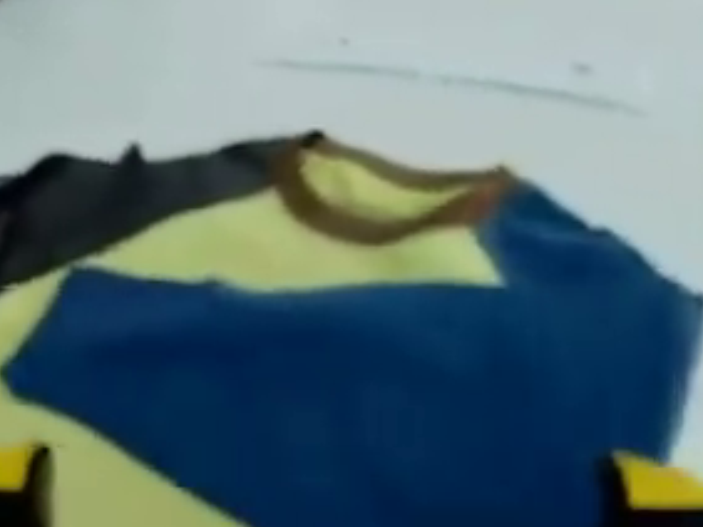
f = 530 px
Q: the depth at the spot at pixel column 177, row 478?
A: 181 mm
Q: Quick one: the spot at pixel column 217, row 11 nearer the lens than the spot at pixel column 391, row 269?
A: no
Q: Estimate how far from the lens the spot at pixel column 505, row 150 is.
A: 277 mm
